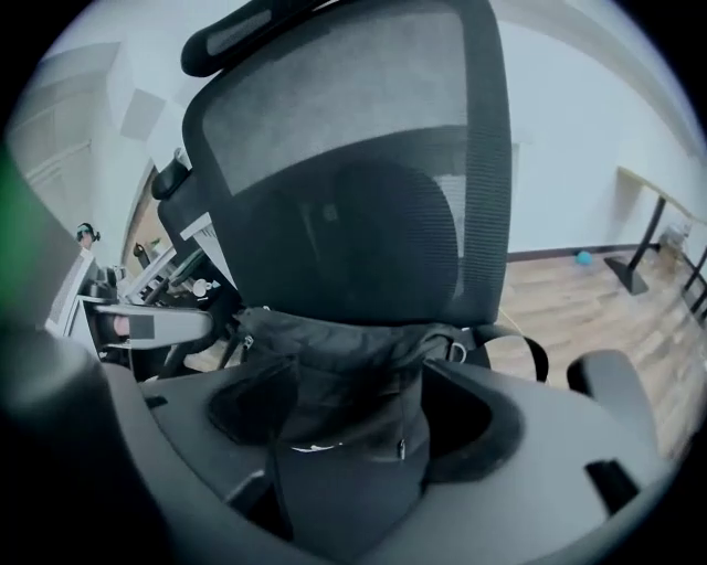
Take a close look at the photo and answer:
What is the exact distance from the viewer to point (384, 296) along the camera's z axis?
0.902ft

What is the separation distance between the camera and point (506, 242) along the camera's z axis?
0.194m

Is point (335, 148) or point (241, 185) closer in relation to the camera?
point (335, 148)

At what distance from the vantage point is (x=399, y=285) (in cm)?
26.1

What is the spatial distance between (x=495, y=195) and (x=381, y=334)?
0.281m

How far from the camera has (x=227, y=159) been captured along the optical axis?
0.671ft

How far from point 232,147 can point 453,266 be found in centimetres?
40.9

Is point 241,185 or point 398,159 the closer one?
point 398,159

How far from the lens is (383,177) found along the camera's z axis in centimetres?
19.3

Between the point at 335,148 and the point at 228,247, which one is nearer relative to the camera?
the point at 335,148

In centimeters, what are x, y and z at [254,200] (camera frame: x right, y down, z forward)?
(-16.3, -13.1, 23.0)

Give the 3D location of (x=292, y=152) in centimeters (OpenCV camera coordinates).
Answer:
(-9.0, -18.3, 19.4)

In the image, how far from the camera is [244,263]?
28.5 cm

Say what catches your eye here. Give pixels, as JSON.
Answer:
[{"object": "bag", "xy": [344, 375]}]

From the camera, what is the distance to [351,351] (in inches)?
11.11

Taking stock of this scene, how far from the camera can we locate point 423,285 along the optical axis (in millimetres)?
254

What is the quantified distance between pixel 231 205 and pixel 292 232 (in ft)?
0.429

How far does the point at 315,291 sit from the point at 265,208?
0.164 m
